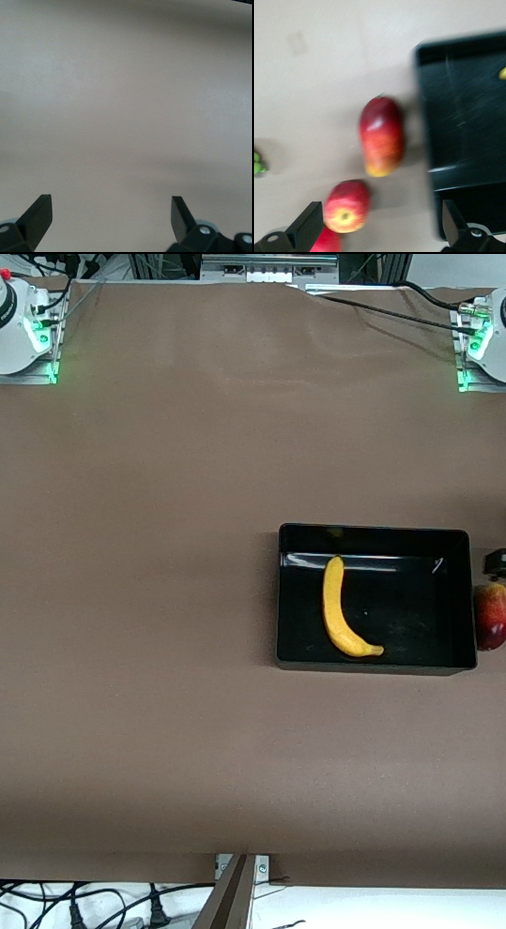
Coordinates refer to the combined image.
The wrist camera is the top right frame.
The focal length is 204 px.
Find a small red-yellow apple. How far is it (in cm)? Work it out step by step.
Pixel: (346, 206)
Edges: (346, 180), (346, 232)
Span in the image = 232 - 180 = 52 px
True span: about 7.8 cm
Depth = focal length * true span / span in the image = 204 * 7.8 / 52 = 30.6 cm
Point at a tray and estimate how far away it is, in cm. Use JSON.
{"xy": [474, 131], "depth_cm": 32.2}
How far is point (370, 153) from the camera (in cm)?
27.7
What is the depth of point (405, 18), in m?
0.280
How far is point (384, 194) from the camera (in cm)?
35.5
